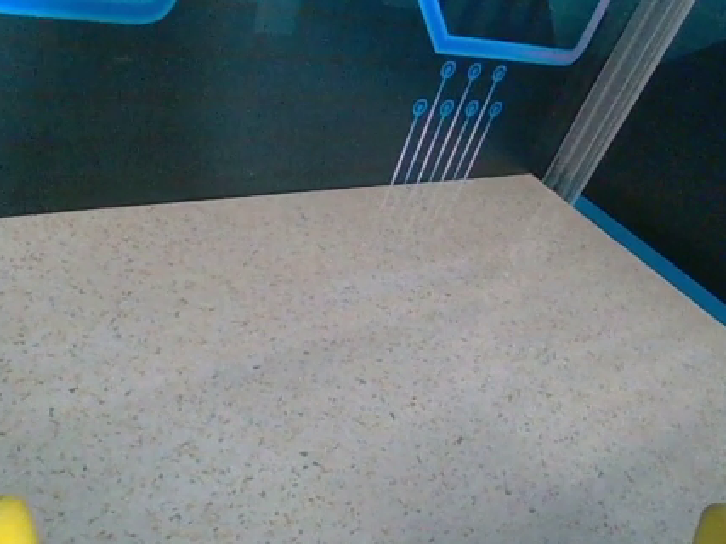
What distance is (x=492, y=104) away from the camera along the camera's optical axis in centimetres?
70.6

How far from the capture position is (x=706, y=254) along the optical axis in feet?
2.453

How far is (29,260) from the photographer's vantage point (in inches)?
17.06

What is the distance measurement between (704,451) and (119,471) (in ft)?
1.386

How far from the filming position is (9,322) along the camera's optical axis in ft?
1.268

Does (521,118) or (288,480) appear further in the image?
(521,118)

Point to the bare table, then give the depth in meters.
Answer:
(320, 400), 0.418 meters

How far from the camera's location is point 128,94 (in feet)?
1.513

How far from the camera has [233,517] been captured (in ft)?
1.095

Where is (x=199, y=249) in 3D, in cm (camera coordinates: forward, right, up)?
(50.2, -12.4, 1.7)

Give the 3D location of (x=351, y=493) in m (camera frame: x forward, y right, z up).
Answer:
(0.368, -0.007, -0.125)

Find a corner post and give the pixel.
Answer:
[641,41]

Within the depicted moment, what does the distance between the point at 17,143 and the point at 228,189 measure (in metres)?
0.176

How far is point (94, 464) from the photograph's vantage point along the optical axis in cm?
33.1

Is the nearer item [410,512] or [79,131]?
[410,512]

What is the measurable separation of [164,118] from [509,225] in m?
0.374

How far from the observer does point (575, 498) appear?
16.52 inches

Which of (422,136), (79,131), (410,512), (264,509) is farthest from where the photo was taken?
(422,136)

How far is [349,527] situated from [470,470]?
0.097 meters
